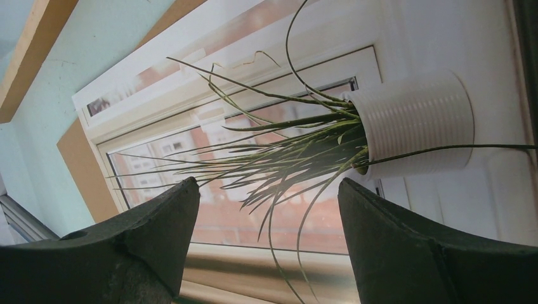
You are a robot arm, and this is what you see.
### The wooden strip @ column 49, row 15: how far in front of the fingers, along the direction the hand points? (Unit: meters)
0.166 meters

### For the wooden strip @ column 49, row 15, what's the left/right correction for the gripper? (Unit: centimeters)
Left: 19.5 centimeters

